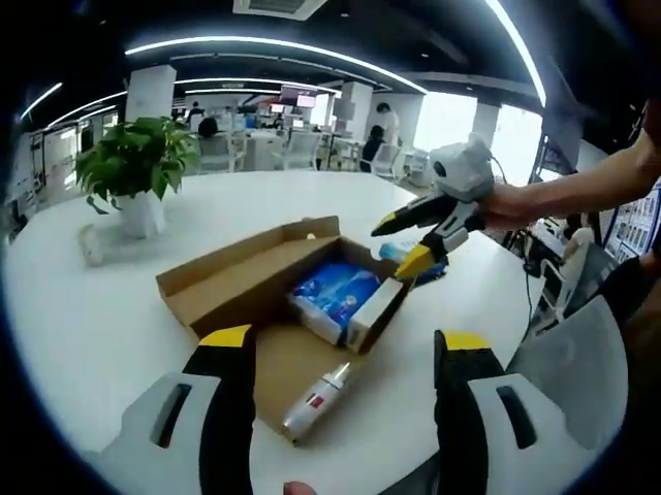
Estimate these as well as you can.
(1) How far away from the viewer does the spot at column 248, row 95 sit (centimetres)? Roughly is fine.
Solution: It's about 519 centimetres away.
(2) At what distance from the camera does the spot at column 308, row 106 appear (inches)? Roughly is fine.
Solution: Roughly 120 inches.
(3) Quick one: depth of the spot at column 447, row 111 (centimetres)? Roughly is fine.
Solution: Maybe 453 centimetres.
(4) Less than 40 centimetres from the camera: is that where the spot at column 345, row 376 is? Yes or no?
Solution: Yes.
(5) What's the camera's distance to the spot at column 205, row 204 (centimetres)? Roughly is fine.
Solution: 61 centimetres.
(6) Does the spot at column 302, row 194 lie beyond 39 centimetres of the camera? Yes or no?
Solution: Yes.
